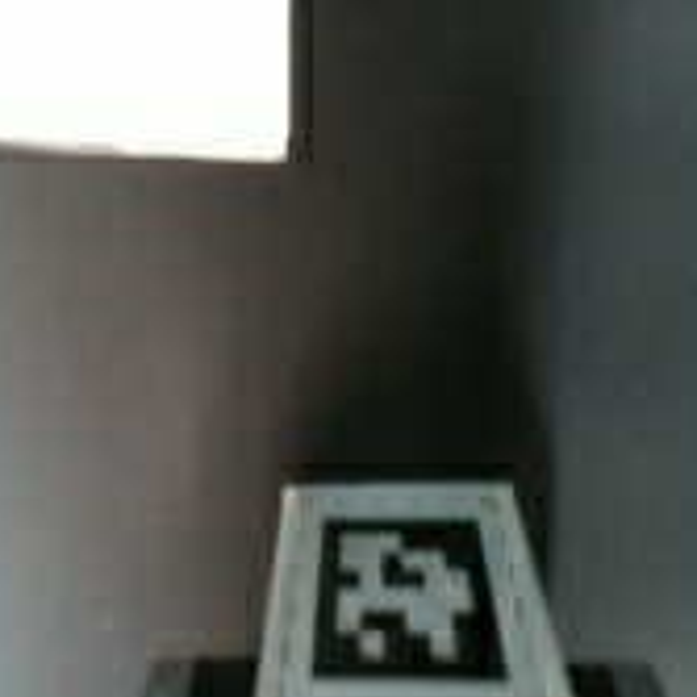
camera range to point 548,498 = 90 millimetres.
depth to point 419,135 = 82 millimetres.
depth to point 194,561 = 92 millimetres.
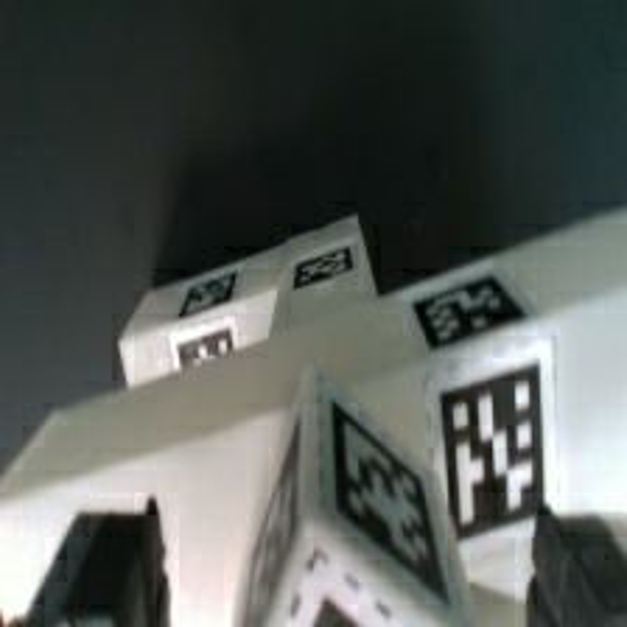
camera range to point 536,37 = 172 millimetres.
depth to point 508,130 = 178 millimetres.
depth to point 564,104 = 176 millimetres.
